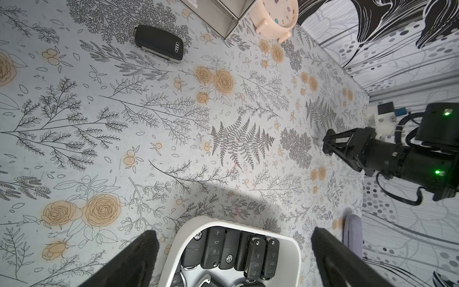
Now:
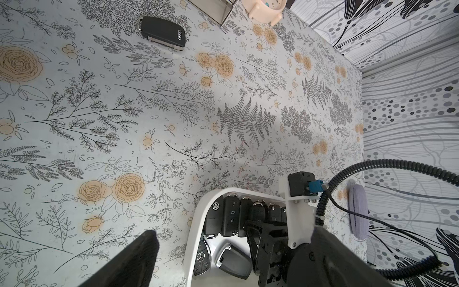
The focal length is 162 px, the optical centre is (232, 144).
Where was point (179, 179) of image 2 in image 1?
[160, 203]
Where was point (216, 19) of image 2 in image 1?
[220, 31]
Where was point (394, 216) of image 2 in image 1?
[389, 251]
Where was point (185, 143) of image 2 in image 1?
[172, 163]
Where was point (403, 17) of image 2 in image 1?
[418, 47]
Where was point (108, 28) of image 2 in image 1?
[98, 33]
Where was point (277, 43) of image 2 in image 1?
[284, 61]
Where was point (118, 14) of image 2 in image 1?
[111, 19]
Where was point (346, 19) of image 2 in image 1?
[359, 42]
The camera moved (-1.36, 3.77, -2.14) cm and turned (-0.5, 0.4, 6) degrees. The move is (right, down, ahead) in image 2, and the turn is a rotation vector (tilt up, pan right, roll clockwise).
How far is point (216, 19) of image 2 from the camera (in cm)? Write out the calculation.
Same point in image 1: (220, 31)
Lens distortion: small, but non-square pixels can throw off triangulation
Depth by eye ≈ 32.1 cm
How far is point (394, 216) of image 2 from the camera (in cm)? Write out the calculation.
Same point in image 1: (389, 251)
Lens distortion: small, but non-square pixels can throw off triangulation
Depth by eye ≈ 59.1 cm
